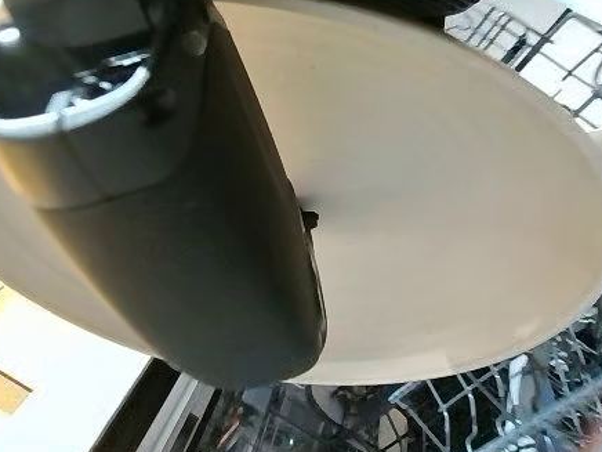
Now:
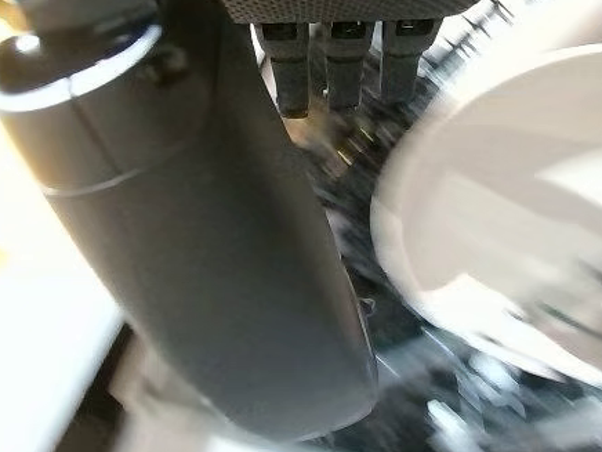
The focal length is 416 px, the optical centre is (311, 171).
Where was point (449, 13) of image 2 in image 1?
on the gripper
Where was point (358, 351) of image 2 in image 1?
on the gripper
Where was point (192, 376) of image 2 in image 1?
on the gripper
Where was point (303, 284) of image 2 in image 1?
on the gripper
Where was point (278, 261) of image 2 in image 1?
on the gripper
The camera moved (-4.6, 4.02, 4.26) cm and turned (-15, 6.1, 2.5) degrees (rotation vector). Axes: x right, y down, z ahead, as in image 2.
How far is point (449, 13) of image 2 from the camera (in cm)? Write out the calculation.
Match in image 1: it moves with the camera, so can't triangulate
Depth by eye ≈ 8.0 cm
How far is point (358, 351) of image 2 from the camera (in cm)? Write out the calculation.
Match in image 1: it moves with the camera, so can't triangulate
Depth by eye ≈ 9.9 cm
